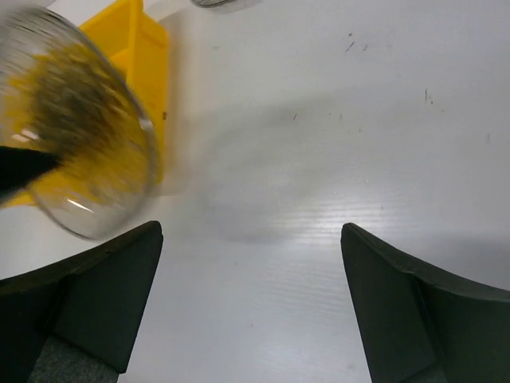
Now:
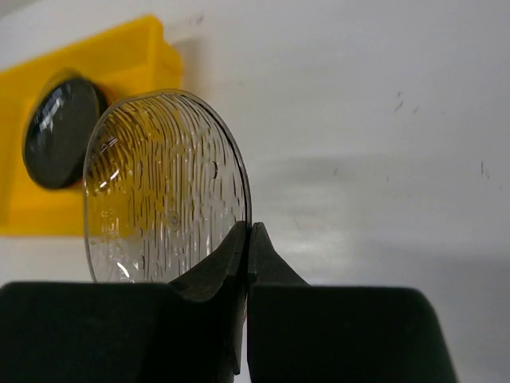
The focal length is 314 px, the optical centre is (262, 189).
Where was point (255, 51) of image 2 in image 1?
[227, 15]
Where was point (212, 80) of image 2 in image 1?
[192, 47]
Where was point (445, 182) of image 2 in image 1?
[391, 113]
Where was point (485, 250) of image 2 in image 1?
[427, 173]
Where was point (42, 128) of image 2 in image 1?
hidden
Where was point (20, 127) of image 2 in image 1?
hidden
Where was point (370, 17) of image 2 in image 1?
out of view
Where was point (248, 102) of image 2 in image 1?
[221, 63]
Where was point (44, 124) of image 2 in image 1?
hidden
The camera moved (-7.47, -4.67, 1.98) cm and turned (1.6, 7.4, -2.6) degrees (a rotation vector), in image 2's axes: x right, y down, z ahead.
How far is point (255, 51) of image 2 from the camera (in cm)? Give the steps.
Match in image 1: (227, 15)
Lens distortion: small
With the camera's turn undone = (227, 15) rotated by (-1.6, -7.4, 2.6) degrees = (194, 20)
Shift in x = 194 - 255 = -61 px
Pixels from centre = 194 - 262 = -68 px
Depth = (focal length * move right - pixels from centre * move ahead) / shift = (314 * (-7.47) - (-68) * 1.98) / (-61) = (-2345.58 - (-134.64)) / (-61) = -2210.94 / (-61) = 36.2 cm
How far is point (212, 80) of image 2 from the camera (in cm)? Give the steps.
Match in image 1: (192, 47)
Lens distortion: small
With the camera's turn undone = (192, 47) rotated by (-1.6, -7.4, 2.6) degrees = (156, 48)
Shift in x = 156 - 212 = -56 px
Pixels from centre = 156 - 262 = -106 px
Depth = (focal length * move right - pixels from centre * move ahead) / shift = (314 * (-7.47) - (-106) * 1.98) / (-56) = (-2345.58 - (-209.88)) / (-56) = -2135.7 / (-56) = 38.1 cm
